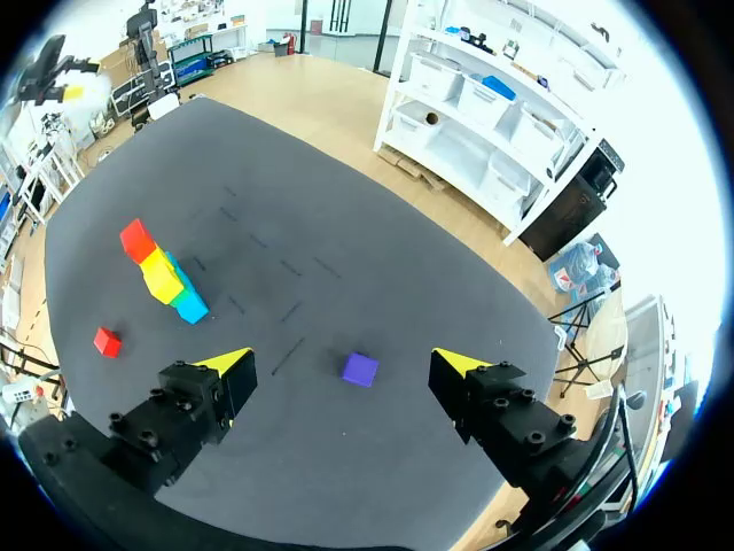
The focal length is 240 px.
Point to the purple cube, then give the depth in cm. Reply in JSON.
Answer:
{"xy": [359, 367], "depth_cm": 23.6}

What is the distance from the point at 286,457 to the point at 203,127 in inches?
26.62

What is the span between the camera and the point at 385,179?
1.455 metres

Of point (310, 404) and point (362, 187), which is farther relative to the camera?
point (362, 187)

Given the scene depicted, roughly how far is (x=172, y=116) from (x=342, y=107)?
1.751m

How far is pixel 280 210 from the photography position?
0.352 metres

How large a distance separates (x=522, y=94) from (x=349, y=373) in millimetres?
1723

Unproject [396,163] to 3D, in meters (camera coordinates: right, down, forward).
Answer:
(0.296, -0.701, 1.509)

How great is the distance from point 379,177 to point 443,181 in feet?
1.410

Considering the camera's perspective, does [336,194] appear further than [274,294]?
Yes

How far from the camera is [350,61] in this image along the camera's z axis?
248.2cm

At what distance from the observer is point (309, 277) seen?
30.9 centimetres

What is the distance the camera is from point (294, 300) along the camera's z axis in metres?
0.292

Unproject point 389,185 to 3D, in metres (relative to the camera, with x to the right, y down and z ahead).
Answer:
(0.231, -0.512, 1.436)

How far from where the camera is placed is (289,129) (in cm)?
160.3

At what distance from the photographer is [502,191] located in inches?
46.60

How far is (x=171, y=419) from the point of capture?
4.4 cm
